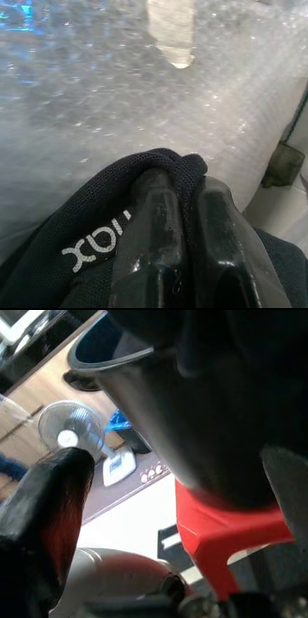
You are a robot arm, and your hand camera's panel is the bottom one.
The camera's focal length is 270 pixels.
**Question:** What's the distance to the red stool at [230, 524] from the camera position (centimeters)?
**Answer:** 41.5 cm

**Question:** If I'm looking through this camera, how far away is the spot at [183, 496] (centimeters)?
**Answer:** 49.4 cm

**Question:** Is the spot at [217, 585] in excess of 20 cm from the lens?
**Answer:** Yes

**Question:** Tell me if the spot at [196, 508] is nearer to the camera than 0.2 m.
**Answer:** No

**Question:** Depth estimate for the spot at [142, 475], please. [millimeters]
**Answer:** 1466 mm

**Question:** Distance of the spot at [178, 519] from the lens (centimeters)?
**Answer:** 47.2 cm

